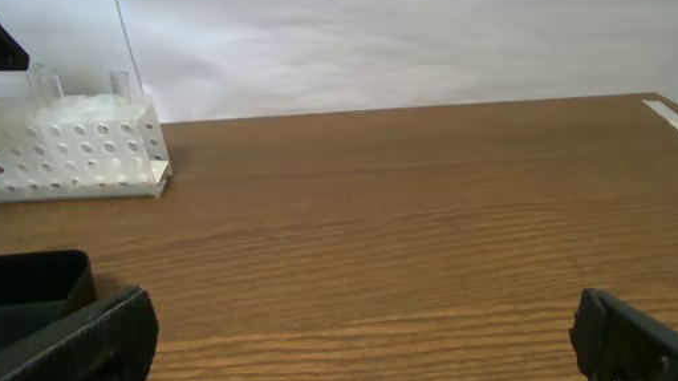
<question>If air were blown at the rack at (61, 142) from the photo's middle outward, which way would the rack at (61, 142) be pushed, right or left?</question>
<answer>left</answer>
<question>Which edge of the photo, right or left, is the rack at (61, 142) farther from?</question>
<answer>right</answer>
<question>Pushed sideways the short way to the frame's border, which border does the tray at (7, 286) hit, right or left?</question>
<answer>left</answer>
